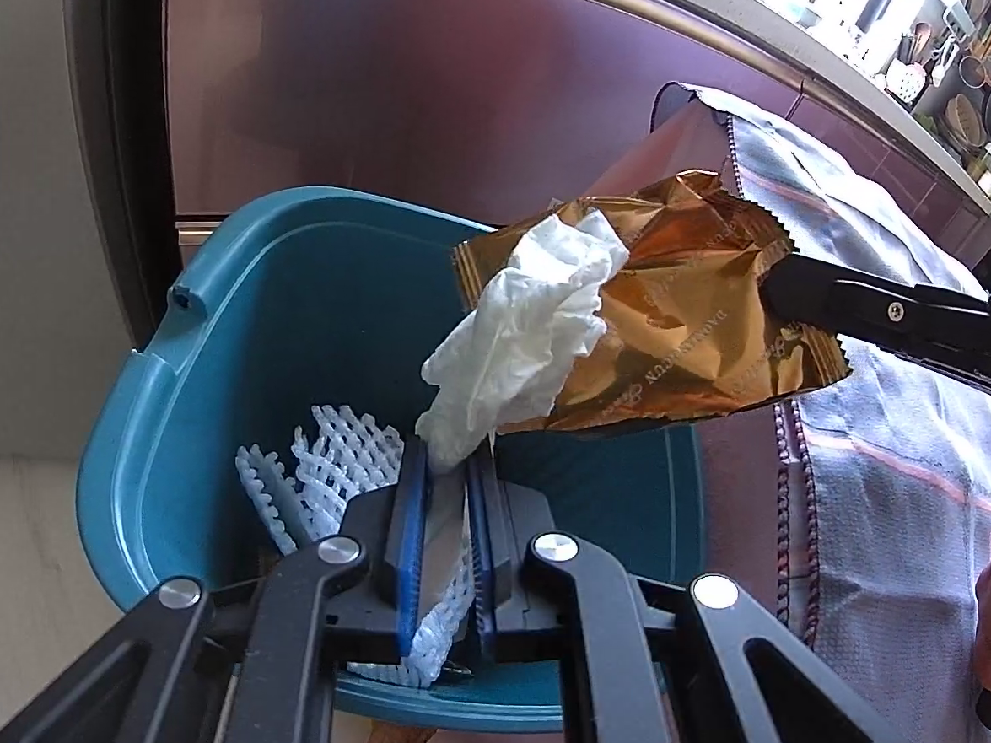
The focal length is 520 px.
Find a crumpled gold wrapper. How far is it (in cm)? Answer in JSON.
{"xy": [679, 326], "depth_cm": 13.0}
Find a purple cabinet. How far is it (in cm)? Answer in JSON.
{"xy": [442, 66], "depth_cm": 42.8}
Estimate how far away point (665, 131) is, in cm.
31.6
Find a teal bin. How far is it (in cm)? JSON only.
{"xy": [172, 445], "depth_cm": 14.9}
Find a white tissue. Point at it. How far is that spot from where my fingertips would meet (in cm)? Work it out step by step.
Where the fingertips would meet: at (446, 450), depth ≈ 13.1 cm
White tissue: at (526, 320), depth ≈ 10.8 cm
Ahead = object depth − fingertip depth = 10.8 − 13.1 = -2.3 cm
Right of the fingertips ≈ 1.7 cm
Down from the fingertips ≈ -3.4 cm
Distance = √(ahead² + right² + down²) = √((-2.3)² + 1.7² + (-3.4)²) = 4.4 cm
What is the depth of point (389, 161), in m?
0.503
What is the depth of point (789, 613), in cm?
9.6
